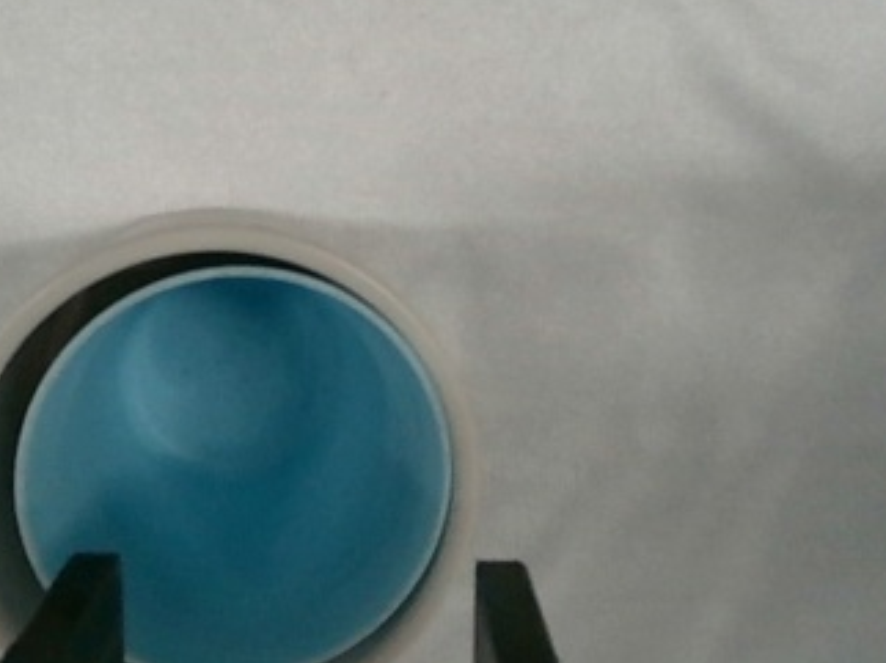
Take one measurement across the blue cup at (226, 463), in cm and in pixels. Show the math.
Actual size ≈ 7.5 cm
Endpoints: (81, 335), (394, 612)
Size in the image = √((394 − 81)² + (612 − 335)²) = 418 px
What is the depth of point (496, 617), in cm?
13.9
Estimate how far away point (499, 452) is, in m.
0.283
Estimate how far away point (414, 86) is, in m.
0.269
